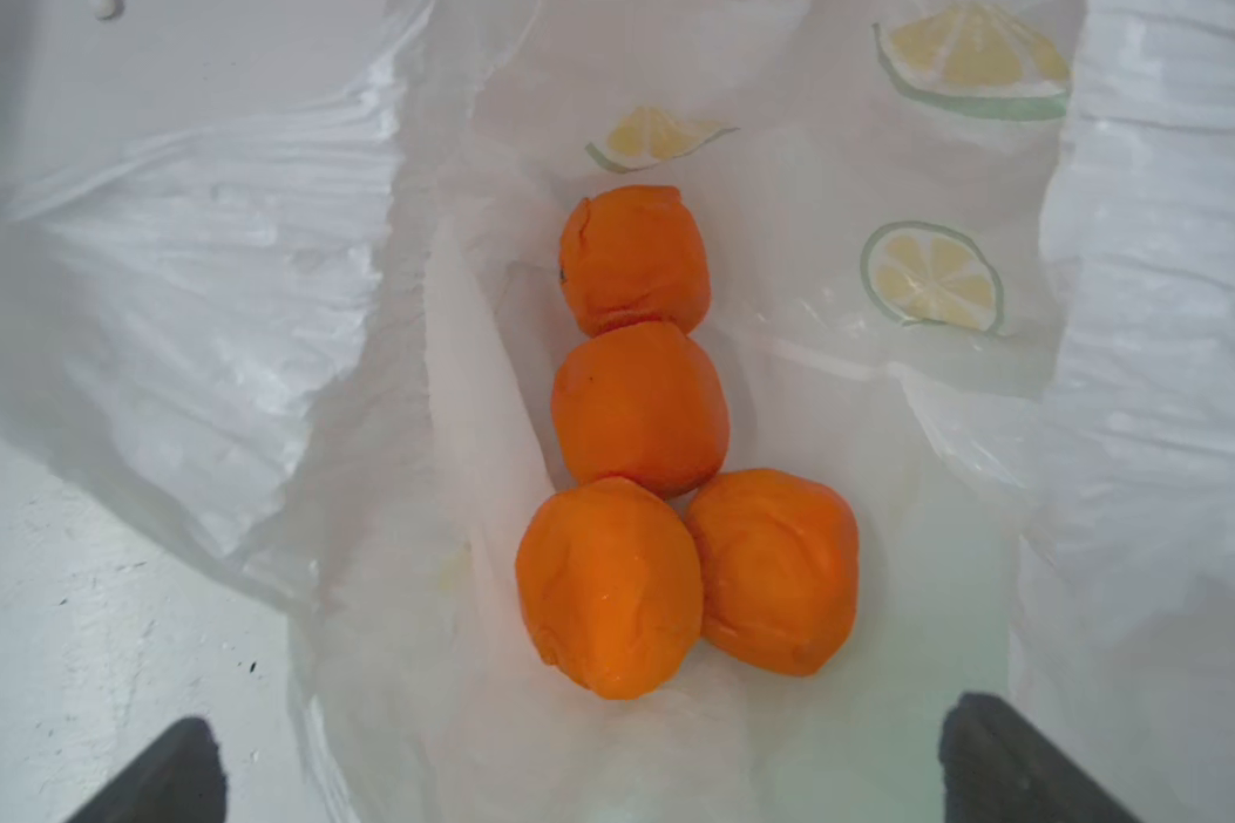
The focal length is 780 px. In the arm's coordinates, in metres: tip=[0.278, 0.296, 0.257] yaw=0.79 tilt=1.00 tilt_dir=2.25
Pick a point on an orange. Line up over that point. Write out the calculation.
Orange: at (604, 564)
Spot straight below the gripper: (427, 778)
Offset right in the picture ≈ 0.053 m
Offset up in the picture ≈ 0.061 m
Picture right, in the arm's axes = (cos(yaw), sin(yaw)) = (cos(0.79), sin(0.79)) = (0.704, 0.710)
Picture up, in the arm's axes = (-sin(yaw), cos(yaw)) = (-0.710, 0.704)
Move = offset right · picture right + offset up · picture up = 0.053 · (0.704, 0.710) + 0.061 · (-0.710, 0.704) = (-0.006, 0.081) m
Target = tip + move = (0.278, 0.296) + (-0.006, 0.081) = (0.272, 0.377) m
Length of the move = √((-0.006)² + 0.081²) = 0.081 m
Lined up before moving (within 0.02 m)? 0.081 ≥ 0.02, so no
